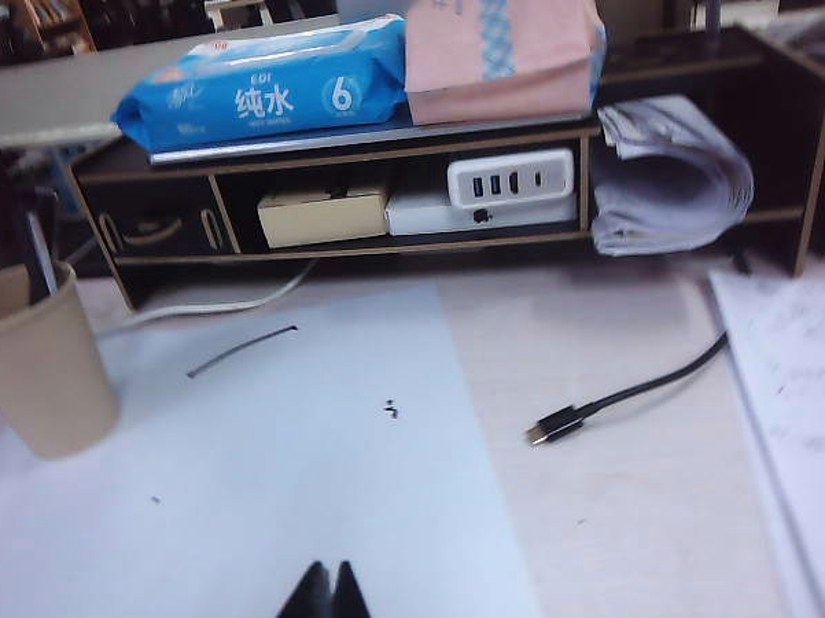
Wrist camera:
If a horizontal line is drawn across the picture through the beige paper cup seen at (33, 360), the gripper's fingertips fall below it.
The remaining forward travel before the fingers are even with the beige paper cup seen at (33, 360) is 201 millimeters.
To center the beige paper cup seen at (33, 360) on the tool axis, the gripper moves 181 millimeters to the left and 102 millimeters down.
